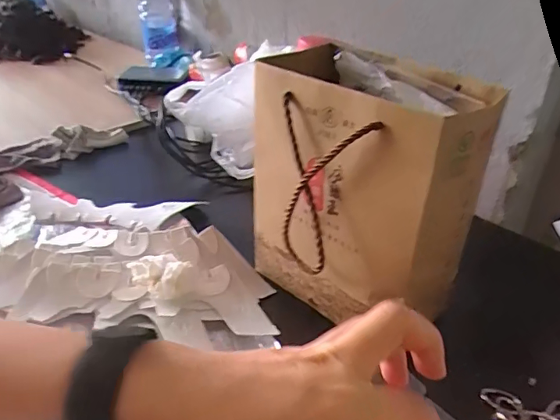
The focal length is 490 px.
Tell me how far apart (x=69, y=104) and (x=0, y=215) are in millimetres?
338

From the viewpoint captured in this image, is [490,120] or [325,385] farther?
[490,120]

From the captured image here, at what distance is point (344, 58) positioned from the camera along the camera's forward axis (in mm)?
427

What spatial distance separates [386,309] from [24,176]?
0.581m

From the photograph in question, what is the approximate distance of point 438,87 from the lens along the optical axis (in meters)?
0.381

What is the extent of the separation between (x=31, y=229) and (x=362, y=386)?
0.471 metres

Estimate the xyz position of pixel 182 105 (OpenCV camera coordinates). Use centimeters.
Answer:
(-13.2, -14.1, 66.2)

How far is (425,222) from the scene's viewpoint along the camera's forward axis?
0.346m

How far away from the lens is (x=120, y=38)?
50.46 inches

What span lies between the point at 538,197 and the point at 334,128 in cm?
41.3

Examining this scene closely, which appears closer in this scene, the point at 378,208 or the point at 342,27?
the point at 378,208

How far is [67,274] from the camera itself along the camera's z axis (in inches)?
18.20

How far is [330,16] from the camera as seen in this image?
0.876 meters

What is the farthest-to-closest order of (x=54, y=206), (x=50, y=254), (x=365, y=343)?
(x=54, y=206) > (x=50, y=254) > (x=365, y=343)

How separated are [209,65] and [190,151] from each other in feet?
0.841

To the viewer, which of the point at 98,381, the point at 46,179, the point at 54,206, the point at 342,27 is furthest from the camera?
the point at 342,27

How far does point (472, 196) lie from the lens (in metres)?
0.362

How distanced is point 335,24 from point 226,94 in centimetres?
33.6

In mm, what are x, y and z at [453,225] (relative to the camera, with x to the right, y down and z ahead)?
(129, 11, 365)

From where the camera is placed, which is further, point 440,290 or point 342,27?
point 342,27

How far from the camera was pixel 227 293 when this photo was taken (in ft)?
1.532

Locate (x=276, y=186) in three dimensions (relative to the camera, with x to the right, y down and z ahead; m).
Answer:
(-0.003, -0.020, 0.419)

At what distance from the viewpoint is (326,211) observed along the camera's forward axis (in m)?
0.394
